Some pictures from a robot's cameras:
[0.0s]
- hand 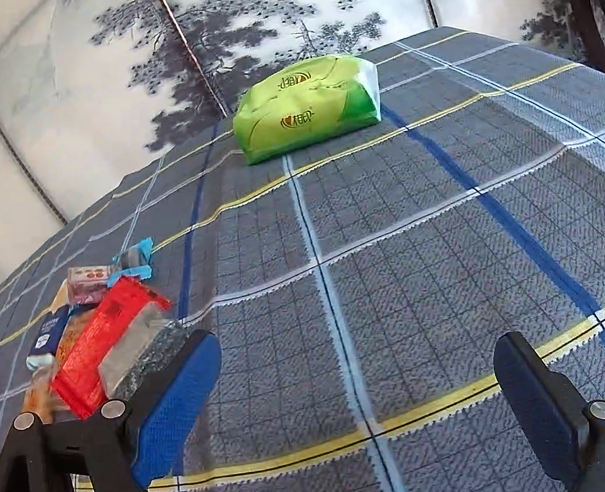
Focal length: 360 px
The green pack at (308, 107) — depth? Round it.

around 0.30 meters

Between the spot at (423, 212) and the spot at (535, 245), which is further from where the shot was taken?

the spot at (423, 212)

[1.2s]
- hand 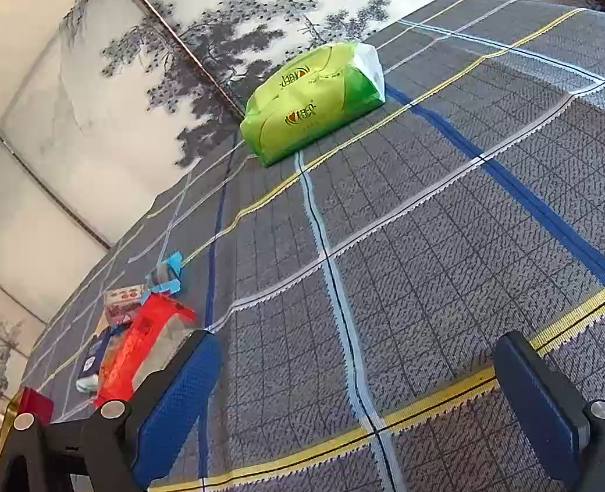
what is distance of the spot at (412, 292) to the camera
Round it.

around 0.15 meters

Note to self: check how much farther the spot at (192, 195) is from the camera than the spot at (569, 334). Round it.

around 0.39 meters

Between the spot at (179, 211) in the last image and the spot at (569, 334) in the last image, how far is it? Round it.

around 0.46 meters

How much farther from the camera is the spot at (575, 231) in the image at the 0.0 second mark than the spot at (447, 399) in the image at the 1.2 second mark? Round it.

0.03 meters

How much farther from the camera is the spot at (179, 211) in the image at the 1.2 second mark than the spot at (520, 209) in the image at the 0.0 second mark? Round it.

0.30 meters

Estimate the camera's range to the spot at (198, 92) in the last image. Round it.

around 0.64 meters

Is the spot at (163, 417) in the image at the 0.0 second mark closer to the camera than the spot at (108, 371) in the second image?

yep

